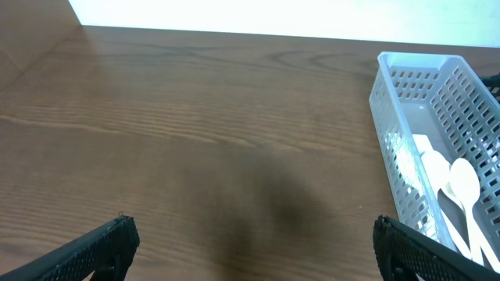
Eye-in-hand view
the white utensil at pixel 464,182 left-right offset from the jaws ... Right 28 cm.
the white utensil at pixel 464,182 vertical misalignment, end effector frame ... Down 12 cm.
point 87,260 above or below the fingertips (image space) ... Below.
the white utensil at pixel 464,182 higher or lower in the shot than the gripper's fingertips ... Higher.
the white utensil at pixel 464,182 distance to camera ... 33 cm.
